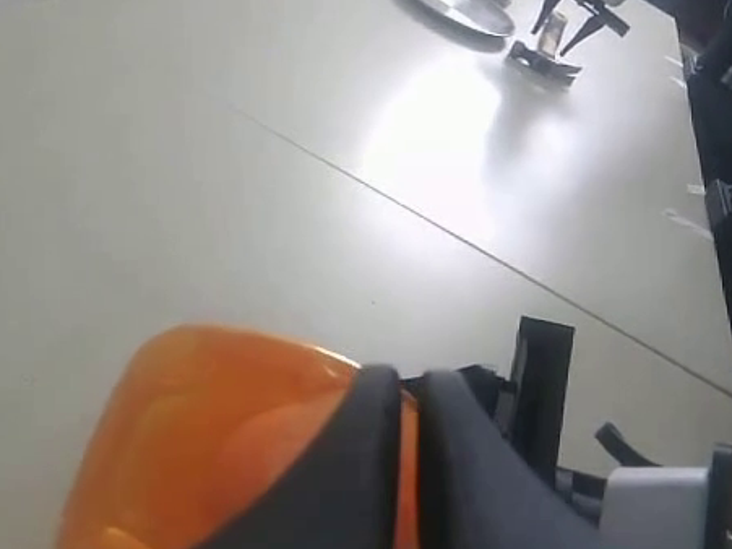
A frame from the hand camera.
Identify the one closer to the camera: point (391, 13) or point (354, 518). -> point (354, 518)
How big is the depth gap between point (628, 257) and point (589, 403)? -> around 143 mm
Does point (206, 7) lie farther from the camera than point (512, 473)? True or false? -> true
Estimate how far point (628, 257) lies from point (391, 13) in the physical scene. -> around 366 mm
